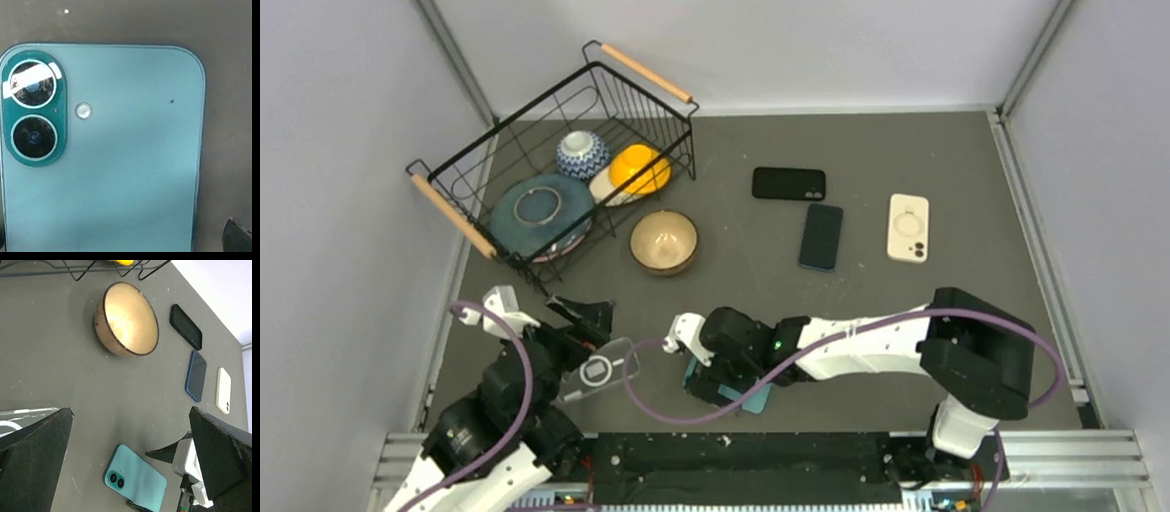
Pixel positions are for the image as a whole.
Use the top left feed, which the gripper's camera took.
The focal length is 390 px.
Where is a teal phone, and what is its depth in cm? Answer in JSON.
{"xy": [100, 235], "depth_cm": 15.0}
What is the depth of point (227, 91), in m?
0.138
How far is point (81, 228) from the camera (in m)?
0.148
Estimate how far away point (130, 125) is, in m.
0.136
